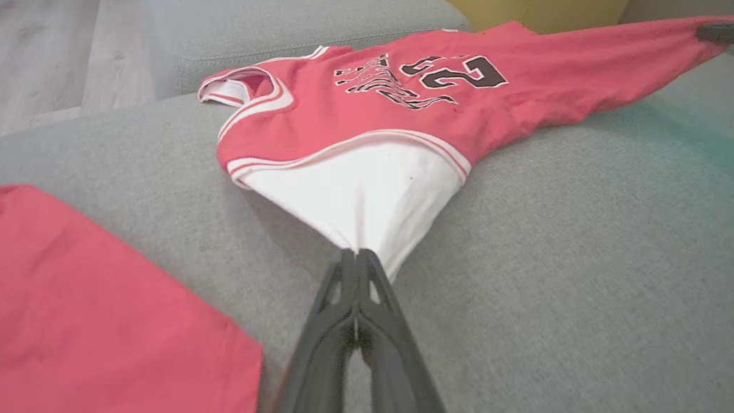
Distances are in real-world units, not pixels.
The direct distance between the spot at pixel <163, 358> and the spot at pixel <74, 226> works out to 10.2 cm.
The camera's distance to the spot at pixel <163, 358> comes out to 12.9 cm.
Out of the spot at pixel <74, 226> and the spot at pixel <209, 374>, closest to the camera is the spot at pixel <209, 374>.
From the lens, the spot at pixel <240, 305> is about 17.0 cm away.
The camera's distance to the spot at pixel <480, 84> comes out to 32.8 cm.
